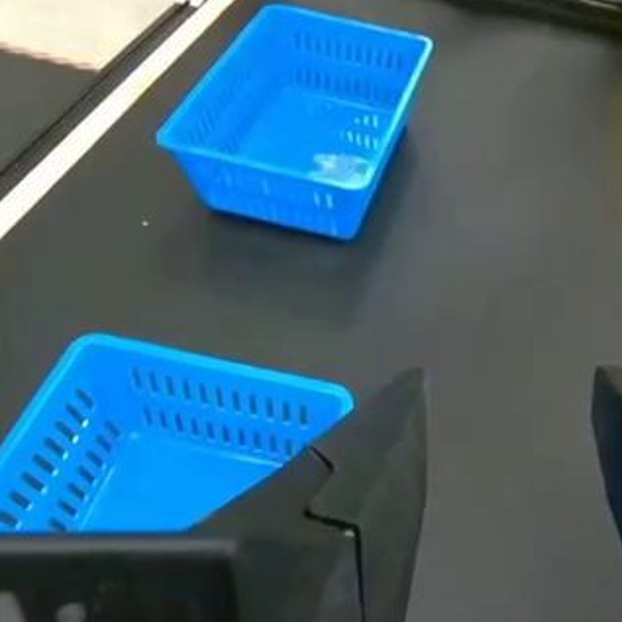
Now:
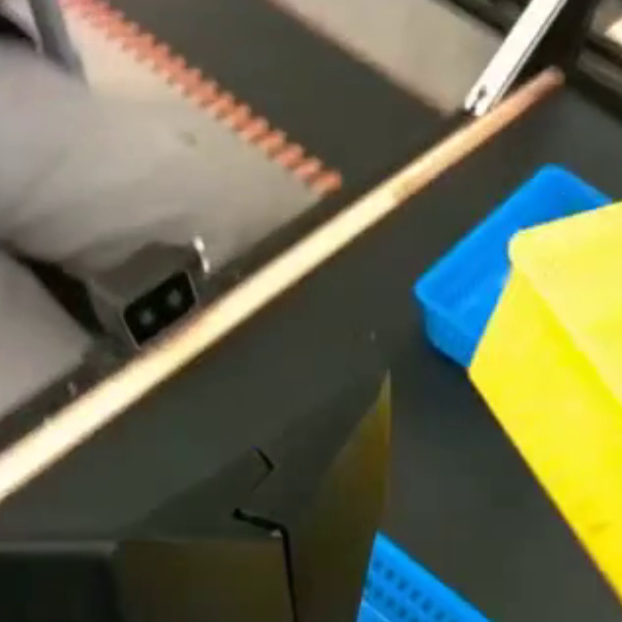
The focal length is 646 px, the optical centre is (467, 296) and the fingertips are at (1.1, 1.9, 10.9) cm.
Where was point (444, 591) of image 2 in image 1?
[296, 381]
